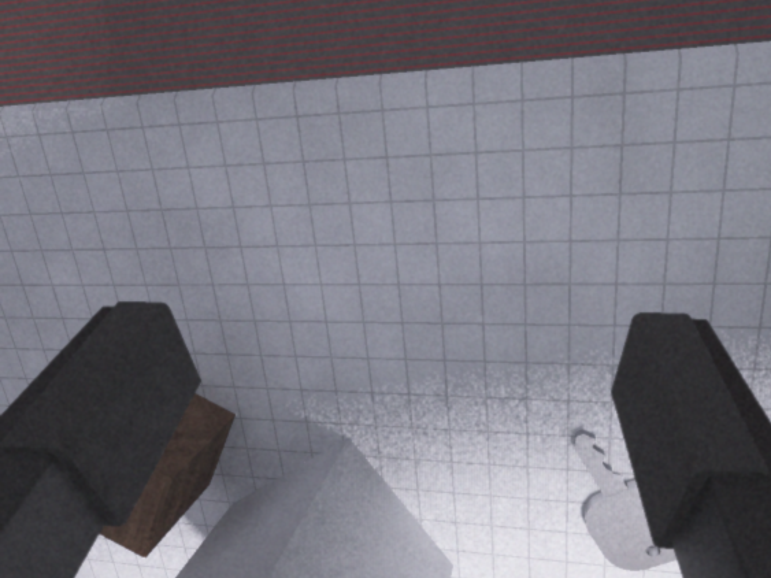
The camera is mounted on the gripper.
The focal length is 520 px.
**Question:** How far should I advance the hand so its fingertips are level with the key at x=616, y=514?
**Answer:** Approx. 0.016 metres.

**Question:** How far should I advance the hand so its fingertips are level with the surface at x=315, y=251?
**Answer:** Approx. 0.054 metres.

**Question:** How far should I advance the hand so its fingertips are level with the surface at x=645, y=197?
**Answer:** Approx. 0.049 metres.

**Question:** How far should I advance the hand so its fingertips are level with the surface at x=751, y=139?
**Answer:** Approx. 0.051 metres.

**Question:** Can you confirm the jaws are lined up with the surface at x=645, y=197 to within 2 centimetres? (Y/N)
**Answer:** N.

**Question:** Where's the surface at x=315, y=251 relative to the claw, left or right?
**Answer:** Left.

